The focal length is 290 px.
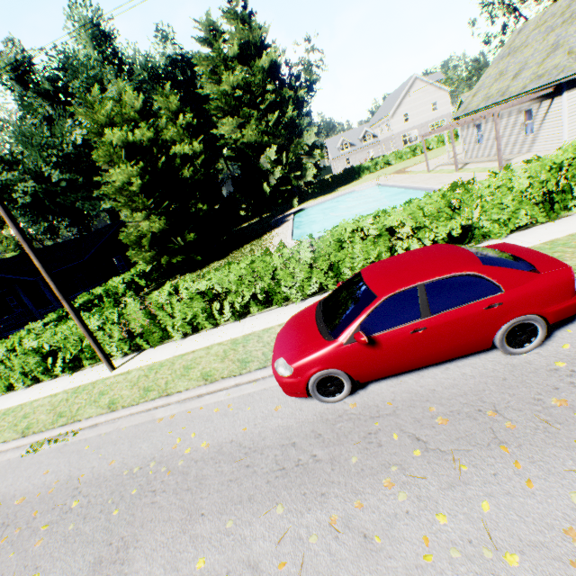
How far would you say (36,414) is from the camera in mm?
8305

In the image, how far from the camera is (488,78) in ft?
72.2

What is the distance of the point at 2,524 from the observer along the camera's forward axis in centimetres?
503

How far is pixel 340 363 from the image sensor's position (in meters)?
4.56

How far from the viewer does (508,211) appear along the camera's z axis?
7.87 metres

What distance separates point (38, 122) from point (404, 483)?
155ft

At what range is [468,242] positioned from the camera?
349 inches

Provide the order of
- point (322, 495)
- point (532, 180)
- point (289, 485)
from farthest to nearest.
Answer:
point (532, 180) → point (289, 485) → point (322, 495)

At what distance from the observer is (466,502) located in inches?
118

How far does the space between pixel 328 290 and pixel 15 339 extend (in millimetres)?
11721

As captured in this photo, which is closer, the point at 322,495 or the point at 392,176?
the point at 322,495

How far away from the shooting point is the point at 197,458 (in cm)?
484

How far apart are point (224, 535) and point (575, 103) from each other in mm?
23041

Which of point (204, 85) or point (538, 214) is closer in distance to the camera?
point (538, 214)

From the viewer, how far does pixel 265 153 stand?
36.2 meters

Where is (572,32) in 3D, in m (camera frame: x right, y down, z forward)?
(15.33, -13.73, 15.50)

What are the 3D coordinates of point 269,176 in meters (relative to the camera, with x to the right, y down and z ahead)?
(-2.40, -14.45, 37.44)

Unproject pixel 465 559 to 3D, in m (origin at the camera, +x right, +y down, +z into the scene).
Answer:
(1.62, 2.48, 2.63)

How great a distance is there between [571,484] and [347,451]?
7.56 ft

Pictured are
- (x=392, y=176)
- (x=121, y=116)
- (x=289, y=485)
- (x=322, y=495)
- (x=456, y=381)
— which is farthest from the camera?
(x=392, y=176)

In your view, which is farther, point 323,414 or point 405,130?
point 405,130

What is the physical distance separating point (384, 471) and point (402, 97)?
61967 millimetres

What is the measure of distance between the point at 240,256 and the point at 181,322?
36.5ft
